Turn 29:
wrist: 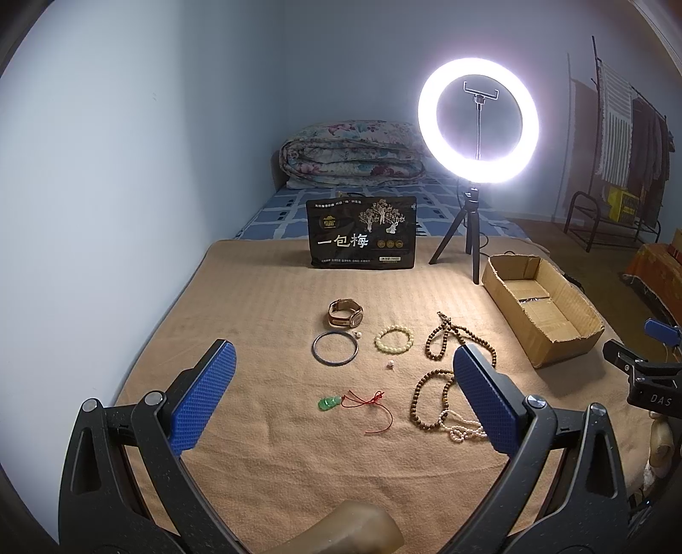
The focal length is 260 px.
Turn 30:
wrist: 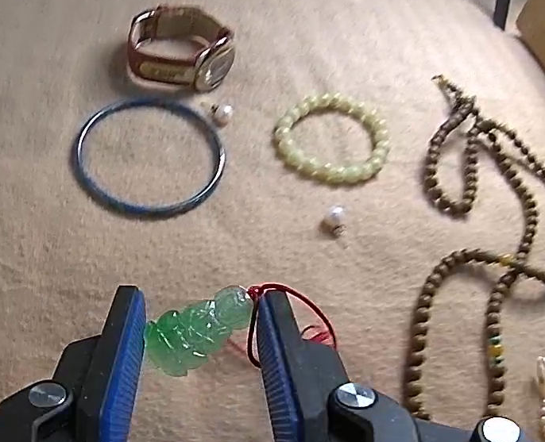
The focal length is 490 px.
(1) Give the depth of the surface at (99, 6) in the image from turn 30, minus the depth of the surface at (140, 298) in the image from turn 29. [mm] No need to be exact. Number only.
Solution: -113
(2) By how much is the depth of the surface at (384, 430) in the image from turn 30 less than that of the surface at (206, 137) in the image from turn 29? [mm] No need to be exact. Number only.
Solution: 521
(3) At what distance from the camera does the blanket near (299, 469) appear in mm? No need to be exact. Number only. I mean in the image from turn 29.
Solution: 233
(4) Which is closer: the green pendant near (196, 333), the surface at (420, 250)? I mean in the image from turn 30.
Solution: green pendant near (196, 333)
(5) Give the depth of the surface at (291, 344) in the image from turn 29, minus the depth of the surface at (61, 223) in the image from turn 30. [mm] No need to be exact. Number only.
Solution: 210
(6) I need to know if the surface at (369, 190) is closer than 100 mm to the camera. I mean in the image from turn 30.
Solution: no
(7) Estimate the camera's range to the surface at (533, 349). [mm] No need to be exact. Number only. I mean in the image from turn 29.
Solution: 319
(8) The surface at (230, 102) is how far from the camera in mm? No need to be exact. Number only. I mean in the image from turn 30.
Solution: 253
